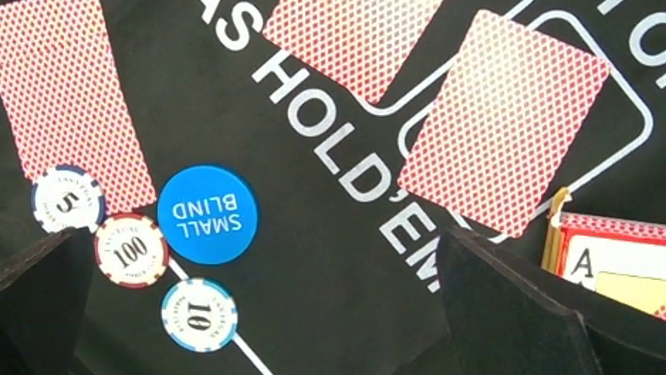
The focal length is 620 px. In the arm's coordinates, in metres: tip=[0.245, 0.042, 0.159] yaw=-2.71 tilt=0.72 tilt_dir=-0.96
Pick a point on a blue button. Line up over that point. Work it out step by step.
Blue button: pixel (206, 199)
Spot straight below the gripper: (311, 149)
Gap right in the picture ≈ -0.050 m
Gap up in the picture ≈ -0.025 m
Picture right, in the arm's axes = (cos(yaw), sin(yaw)) = (cos(-2.71), sin(-2.71)) = (-0.908, -0.418)
Picture up, in the arm's axes = (-sin(yaw), cos(yaw)) = (0.418, -0.908)
Move = gap right · picture right + gap up · picture up = -0.050 · (-0.908, -0.418) + (-0.025) · (0.418, -0.908) = (0.035, 0.044) m
Target = tip + move = (0.245, 0.042) + (0.035, 0.044) = (0.280, 0.086) m
Distance to move = √(0.035² + 0.044²) = 0.056 m
Lined up already (within 0.02 m)? 0.056 ≥ 0.02, so no
